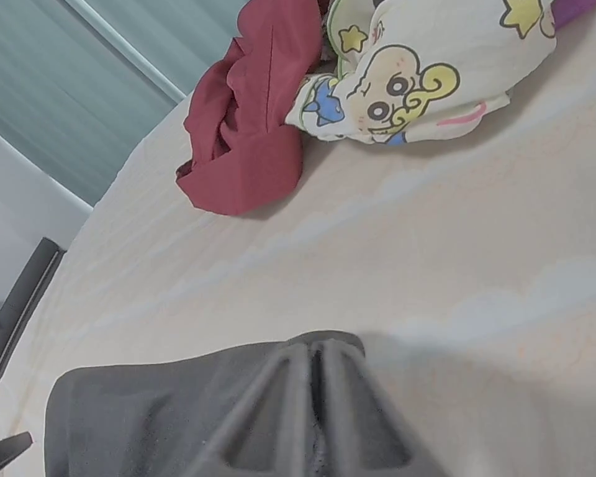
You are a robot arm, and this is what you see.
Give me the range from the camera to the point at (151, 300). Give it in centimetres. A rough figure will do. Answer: 29 cm
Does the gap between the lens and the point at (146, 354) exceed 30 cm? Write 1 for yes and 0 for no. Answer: 0
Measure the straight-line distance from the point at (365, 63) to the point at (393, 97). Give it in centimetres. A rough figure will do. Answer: 2 cm
